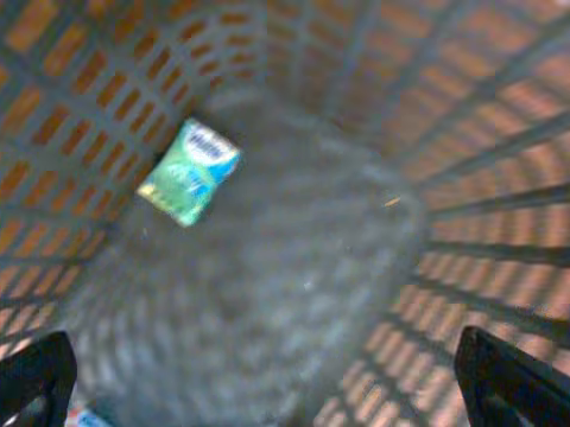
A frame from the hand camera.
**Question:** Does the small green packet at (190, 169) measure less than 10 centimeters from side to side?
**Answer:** Yes.

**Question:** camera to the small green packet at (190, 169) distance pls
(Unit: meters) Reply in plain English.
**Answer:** The small green packet at (190, 169) is at a depth of 0.307 meters.

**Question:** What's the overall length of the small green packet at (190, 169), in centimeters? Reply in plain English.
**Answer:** The overall length of the small green packet at (190, 169) works out to 7.8 centimeters.

